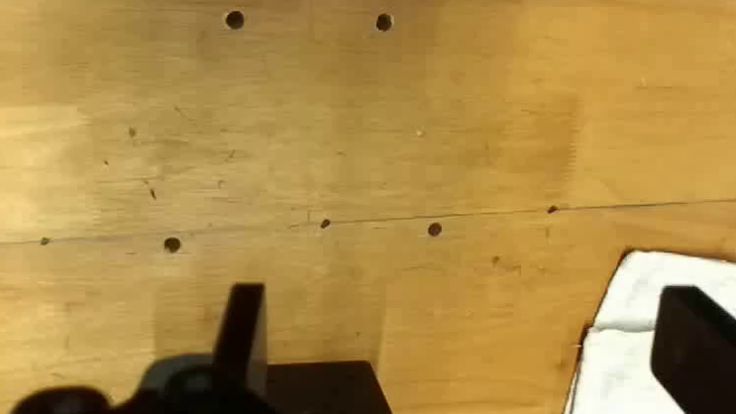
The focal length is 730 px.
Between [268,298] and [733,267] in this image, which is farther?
[733,267]

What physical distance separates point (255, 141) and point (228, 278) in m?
0.087

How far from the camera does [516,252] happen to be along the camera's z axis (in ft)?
1.557

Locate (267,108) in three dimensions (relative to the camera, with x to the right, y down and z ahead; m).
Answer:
(-0.055, -0.054, 0.398)

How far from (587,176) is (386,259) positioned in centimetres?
13.7

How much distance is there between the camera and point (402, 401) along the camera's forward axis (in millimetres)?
499

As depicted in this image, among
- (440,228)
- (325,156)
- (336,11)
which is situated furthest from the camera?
(440,228)

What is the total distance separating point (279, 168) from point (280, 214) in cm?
2.8

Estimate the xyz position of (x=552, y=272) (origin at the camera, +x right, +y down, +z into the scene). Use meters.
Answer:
(0.121, 0.044, 0.488)

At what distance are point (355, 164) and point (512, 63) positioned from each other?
107mm

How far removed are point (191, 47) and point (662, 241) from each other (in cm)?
33.3

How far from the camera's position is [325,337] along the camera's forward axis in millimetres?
464

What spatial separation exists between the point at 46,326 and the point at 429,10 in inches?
11.15

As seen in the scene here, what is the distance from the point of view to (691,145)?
47.6 centimetres

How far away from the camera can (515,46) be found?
0.420m

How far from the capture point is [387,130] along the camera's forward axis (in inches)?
16.57

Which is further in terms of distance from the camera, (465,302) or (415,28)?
(465,302)

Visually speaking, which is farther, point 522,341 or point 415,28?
point 522,341

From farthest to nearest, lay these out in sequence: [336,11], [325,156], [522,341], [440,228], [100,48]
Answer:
1. [522,341]
2. [440,228]
3. [325,156]
4. [336,11]
5. [100,48]

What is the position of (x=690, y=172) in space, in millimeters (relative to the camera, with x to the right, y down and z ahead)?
(209, -22, 485)

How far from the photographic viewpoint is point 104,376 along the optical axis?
0.435 m

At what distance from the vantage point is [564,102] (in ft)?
1.450

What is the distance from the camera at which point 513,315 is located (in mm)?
494
